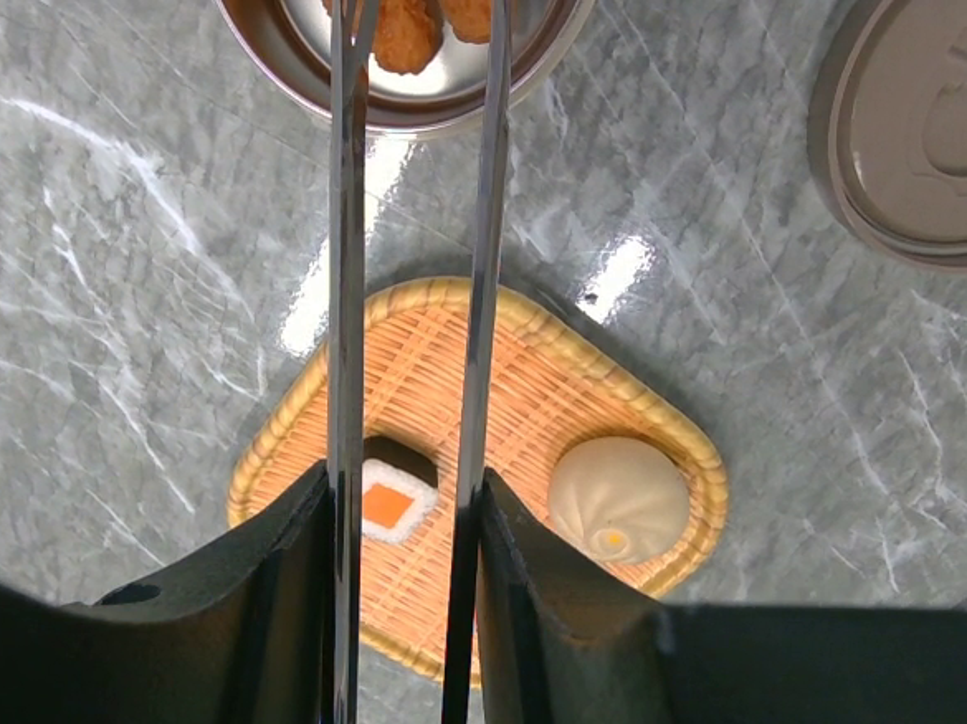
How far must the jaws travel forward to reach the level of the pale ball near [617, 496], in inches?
About 2.2in
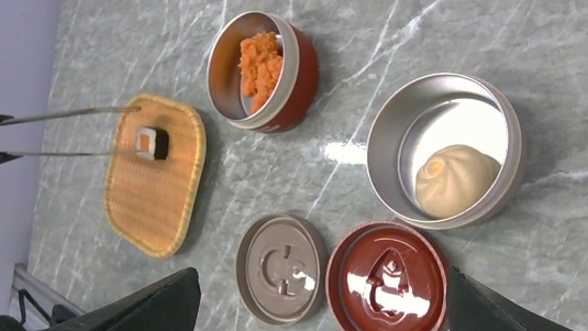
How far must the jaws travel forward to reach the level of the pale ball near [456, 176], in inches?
About 5.6in
